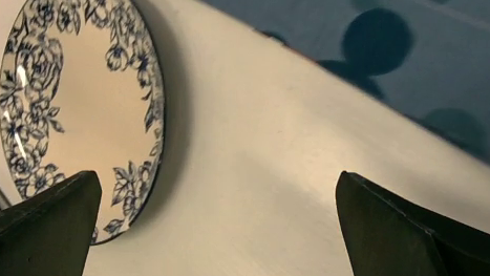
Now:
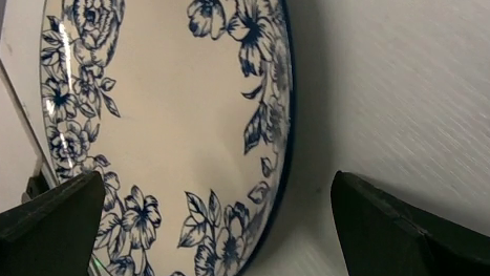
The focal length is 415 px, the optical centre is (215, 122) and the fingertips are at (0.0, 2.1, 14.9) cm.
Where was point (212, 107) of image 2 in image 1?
[125, 111]
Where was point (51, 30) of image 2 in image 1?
[7, 81]
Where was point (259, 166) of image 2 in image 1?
[154, 135]
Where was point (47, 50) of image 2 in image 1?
[4, 95]
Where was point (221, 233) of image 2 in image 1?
[138, 184]
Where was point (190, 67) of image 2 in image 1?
[110, 90]
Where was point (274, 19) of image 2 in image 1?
[152, 53]
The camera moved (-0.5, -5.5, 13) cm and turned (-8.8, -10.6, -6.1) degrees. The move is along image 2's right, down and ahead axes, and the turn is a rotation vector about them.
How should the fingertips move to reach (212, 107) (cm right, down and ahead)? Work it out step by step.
In image 1: (125, 111)
Lens distortion: small
Corrected for the turn = (125, 111) rotated by (8.8, 10.6, 6.1) degrees = (207, 42)
Shift in y = 42 - 107 = -65 px
Pixels from centre = 42 - 122 = -80 px
Depth = (focal length * move down - pixels from centre * move ahead) / shift = (415 * (-5.5) - (-80) * 13) / (-65) = (-2282.5 - (-1040)) / (-65) = -1242.5 / (-65) = 19.1 cm
Right of the camera = (x - centre x) * depth / focal length = (212 - 215) * 19.1 / 415 = -0.1 cm
Down from the camera = (y - centre y) * depth / focal length = (107 - 122) * 19.1 / 415 = -0.7 cm
From the fingertips = (right, down, depth) - fingertips = (-0.1, -0.7, 19.1) - (0.0, 2.1, 14.9) = (-0.1, -2.8, 4.2) cm
Is that point where the fingertips would close? no
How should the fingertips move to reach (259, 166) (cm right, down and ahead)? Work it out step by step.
In image 1: (154, 135)
Lens distortion: small
Corrected for the turn = (154, 135) rotated by (8.8, 10.6, 6.1) degrees = (233, 69)
Shift in y = 69 - 166 = -97 px
Pixels from centre = 69 - 122 = -53 px
Depth = (focal length * move down - pixels from centre * move ahead) / shift = (415 * (-5.5) - (-53) * 13) / (-97) = (-2282.5 - (-689)) / (-97) = -1593.5 / (-97) = 16.4 cm
Right of the camera = (x - centre x) * depth / focal length = (259 - 215) * 16.4 / 415 = 1.7 cm
Down from the camera = (y - centre y) * depth / focal length = (166 - 122) * 16.4 / 415 = 1.7 cm
From the fingertips = (right, down, depth) - fingertips = (1.7, 1.7, 16.4) - (0.0, 2.1, 14.9) = (1.7, -0.4, 1.5) cm
Is that point where the fingertips would close? maybe
